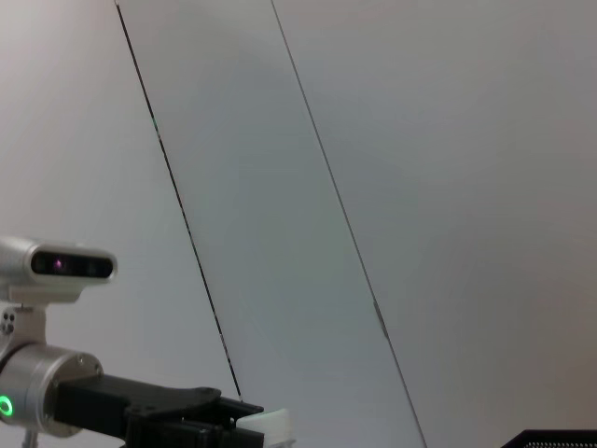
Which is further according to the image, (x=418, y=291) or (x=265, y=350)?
(x=265, y=350)

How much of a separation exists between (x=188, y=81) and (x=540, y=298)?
0.69 meters

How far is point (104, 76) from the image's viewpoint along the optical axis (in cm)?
104.9

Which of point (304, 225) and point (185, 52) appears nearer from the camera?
point (304, 225)

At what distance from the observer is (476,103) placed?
0.58m

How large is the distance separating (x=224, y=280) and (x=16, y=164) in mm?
383

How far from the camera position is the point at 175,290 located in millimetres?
1012

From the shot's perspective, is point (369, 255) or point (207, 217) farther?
point (207, 217)

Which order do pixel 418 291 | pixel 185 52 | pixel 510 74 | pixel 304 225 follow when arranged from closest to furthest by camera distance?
pixel 510 74
pixel 418 291
pixel 304 225
pixel 185 52

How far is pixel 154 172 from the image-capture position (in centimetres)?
105.8

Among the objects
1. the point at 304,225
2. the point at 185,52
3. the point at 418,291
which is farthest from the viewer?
the point at 185,52

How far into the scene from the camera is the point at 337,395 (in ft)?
2.64

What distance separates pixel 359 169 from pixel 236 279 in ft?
1.16

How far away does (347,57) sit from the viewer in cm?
69.9

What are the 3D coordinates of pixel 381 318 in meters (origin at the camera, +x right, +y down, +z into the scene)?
(0.097, 0.119, 0.720)

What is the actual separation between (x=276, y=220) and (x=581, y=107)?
46.3cm

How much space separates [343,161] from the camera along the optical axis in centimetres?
72.8

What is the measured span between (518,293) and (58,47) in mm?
872

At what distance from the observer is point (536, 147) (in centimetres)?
53.7

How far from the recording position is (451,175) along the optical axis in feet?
2.00

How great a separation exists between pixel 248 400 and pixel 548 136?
2.228 ft

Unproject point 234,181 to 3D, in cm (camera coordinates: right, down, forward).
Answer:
(-11.5, -7.2, 92.3)

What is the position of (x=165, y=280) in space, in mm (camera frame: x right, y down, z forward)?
(-247, 98, 1006)
